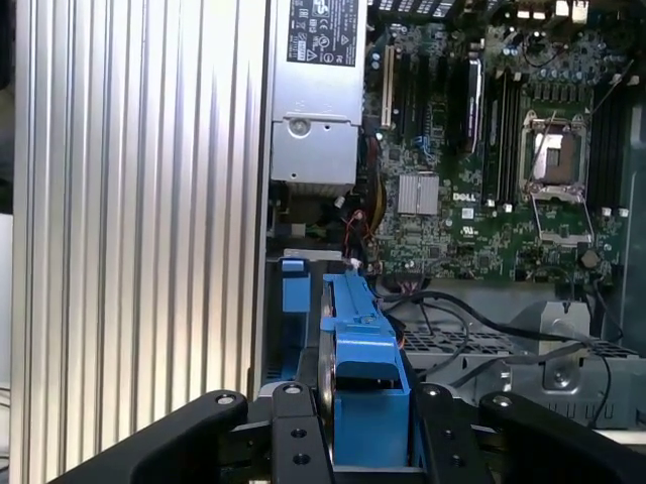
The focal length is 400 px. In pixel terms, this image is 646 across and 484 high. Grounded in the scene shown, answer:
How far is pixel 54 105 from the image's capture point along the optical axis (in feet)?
1.43

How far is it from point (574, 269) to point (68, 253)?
1.895ft

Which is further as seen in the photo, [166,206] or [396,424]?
[166,206]

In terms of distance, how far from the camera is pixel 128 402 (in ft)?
1.50

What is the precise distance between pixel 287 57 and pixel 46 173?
32.7 cm

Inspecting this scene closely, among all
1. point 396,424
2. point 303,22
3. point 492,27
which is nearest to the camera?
point 396,424

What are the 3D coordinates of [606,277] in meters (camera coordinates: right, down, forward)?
(0.326, 0.036, 0.456)

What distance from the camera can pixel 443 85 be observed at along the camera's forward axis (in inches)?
17.14

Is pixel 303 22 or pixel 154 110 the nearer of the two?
pixel 303 22

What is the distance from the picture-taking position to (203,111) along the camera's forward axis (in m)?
0.45

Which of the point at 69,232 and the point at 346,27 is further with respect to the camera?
the point at 69,232

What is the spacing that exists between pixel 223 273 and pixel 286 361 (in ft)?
0.46

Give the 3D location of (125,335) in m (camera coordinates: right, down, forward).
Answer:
(-0.226, 0.101, 0.451)

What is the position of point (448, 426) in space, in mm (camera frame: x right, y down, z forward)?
(30, 44, 96)

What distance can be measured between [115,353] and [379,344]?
43.2 cm

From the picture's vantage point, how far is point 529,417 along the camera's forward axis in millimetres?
100

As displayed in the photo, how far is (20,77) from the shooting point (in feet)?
1.42

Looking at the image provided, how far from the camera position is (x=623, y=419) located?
0.37 m

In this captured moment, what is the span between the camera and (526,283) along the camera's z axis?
45.9cm

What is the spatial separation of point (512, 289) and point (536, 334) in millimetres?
96

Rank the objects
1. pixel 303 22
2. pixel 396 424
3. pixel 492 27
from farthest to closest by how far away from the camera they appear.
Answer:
pixel 492 27, pixel 303 22, pixel 396 424

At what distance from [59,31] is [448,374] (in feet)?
1.78

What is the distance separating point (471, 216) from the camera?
443 millimetres
